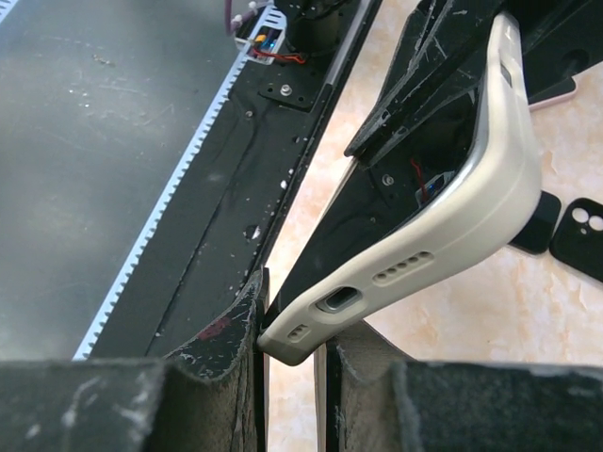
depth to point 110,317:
417 millimetres
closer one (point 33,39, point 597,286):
Point 597,286
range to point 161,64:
524 millimetres
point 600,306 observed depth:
394 millimetres
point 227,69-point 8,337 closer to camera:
Point 8,337
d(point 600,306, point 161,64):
570 millimetres
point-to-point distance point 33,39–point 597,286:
747 millimetres
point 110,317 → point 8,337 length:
108 millimetres
